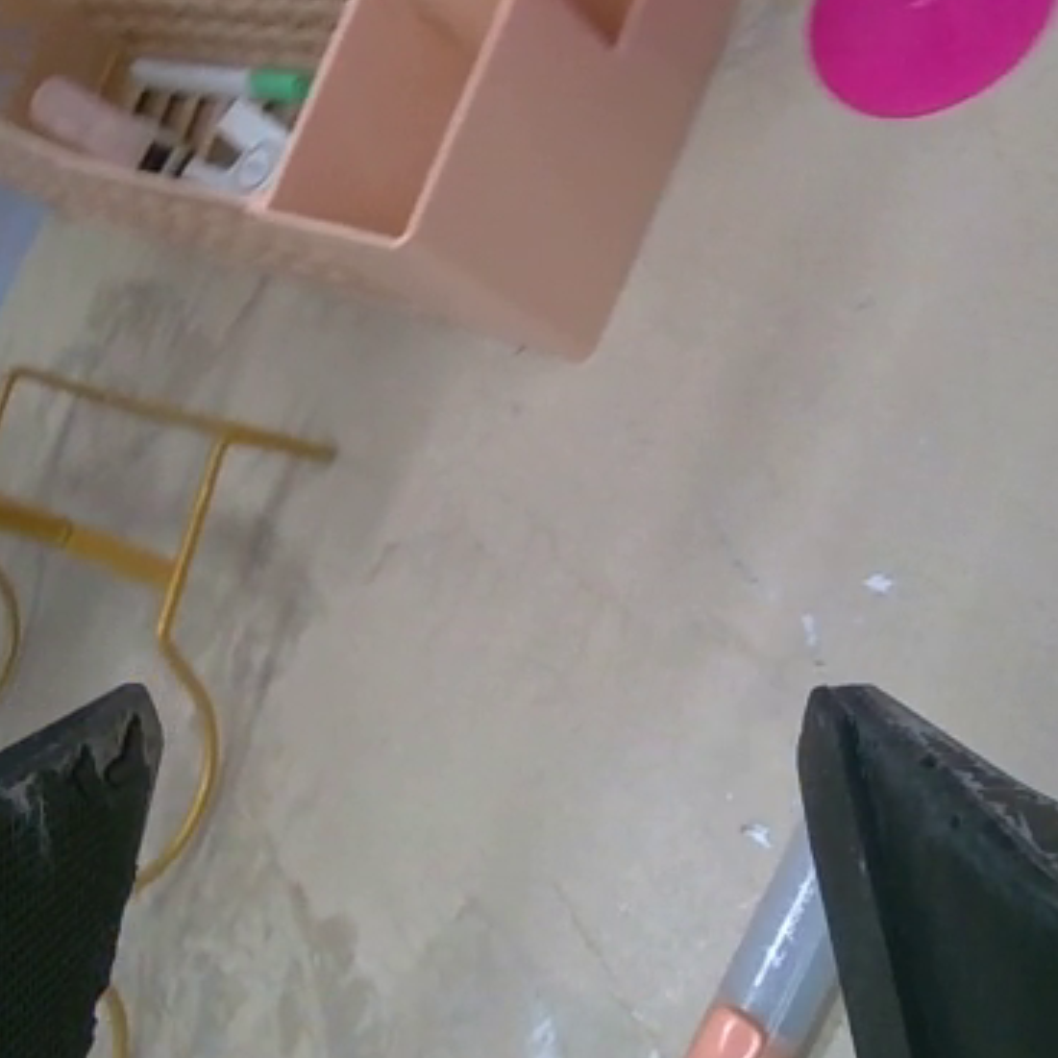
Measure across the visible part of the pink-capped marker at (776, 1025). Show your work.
Actual size: about 2.8 cm
Endpoints: (716, 996), (822, 1047)
Apparent size = sqrt((822 - 716)^2 + (1047 - 996)^2) = 118 px
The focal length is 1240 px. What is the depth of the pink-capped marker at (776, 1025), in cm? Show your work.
Distance = focal length * actual size / apparent size = 1240 * 2.8 / 118 = 29.4 cm
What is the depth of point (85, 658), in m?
0.495
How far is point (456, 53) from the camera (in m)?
0.390
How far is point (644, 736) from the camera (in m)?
0.344
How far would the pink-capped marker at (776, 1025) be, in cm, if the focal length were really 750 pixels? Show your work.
Distance = focal length * actual size / apparent size = 750 * 2.8 / 118 = 17.8 cm
